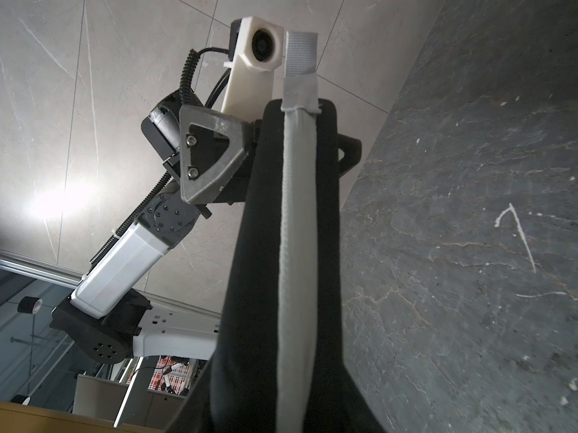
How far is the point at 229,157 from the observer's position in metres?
0.159

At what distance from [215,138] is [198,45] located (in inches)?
19.09

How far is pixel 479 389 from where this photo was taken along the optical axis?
229mm

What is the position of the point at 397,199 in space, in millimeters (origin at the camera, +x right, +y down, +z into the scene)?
(184, -27, 426)

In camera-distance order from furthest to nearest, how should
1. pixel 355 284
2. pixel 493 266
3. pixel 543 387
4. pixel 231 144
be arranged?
pixel 355 284, pixel 493 266, pixel 543 387, pixel 231 144

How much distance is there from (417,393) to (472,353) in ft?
0.263

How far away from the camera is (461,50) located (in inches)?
15.55

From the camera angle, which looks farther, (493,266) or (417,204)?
(417,204)

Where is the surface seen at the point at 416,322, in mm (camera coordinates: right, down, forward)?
(160, 125, 313)

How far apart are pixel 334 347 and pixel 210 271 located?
72.3 centimetres

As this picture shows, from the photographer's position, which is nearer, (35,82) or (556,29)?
(556,29)

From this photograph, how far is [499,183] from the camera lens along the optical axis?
0.899 ft

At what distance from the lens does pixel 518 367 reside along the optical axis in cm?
21.0

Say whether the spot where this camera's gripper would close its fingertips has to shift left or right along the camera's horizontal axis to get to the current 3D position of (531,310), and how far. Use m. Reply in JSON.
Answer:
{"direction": "right", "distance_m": 0.209}

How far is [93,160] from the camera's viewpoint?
1.909 ft

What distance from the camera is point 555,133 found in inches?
9.46

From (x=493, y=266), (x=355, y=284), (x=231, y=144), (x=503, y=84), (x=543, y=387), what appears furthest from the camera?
(x=355, y=284)

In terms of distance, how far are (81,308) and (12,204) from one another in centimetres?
52.5

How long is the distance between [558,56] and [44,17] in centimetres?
84.3

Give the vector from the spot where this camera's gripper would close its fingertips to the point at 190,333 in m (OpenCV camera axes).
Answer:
(-0.153, 0.122, 0.281)

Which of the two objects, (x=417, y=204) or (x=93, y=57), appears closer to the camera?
(x=417, y=204)

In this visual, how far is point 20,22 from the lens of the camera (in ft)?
1.567

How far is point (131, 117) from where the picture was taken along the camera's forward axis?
22.14 inches

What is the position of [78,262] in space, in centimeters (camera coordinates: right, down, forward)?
(-60.2, 12.3, 66.6)

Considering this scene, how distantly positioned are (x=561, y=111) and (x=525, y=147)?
0.035 meters

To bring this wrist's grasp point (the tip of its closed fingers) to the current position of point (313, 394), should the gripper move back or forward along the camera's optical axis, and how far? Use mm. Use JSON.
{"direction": "back", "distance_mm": 38}

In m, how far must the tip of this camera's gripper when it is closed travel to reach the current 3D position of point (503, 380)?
0.238
